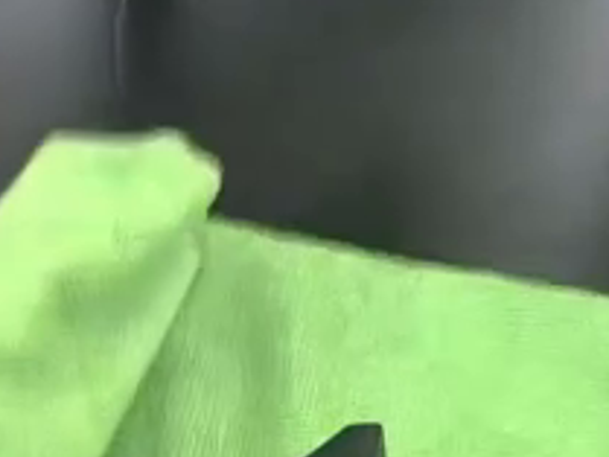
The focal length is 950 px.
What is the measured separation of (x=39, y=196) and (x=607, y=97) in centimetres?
22.1

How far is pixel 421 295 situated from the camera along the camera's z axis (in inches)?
10.53

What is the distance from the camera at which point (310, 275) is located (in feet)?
0.89

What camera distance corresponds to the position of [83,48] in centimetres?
34.3

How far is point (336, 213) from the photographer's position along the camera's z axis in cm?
29.4

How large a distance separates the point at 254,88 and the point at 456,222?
8.8 cm

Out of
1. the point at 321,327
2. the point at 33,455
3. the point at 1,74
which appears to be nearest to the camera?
the point at 33,455

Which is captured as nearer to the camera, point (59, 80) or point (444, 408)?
point (444, 408)

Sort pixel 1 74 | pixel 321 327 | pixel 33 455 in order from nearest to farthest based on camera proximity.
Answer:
pixel 33 455
pixel 321 327
pixel 1 74

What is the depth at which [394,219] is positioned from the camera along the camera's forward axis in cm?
29.6

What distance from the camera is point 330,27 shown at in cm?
37.0

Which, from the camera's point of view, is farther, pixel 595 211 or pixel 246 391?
pixel 595 211

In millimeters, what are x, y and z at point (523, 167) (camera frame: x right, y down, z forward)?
(76, -21, 321)

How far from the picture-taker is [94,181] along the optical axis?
0.24 m

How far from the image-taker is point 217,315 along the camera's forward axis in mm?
258

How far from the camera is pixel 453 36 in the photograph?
377 mm

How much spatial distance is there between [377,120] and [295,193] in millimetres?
49

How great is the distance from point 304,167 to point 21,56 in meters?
0.10

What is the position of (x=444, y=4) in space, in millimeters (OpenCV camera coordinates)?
(59, -92, 392)

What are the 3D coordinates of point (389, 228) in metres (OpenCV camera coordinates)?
(0.027, 0.000, 0.292)

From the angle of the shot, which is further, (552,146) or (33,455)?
(552,146)

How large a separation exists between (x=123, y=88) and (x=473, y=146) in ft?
0.39

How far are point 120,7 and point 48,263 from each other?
0.17m
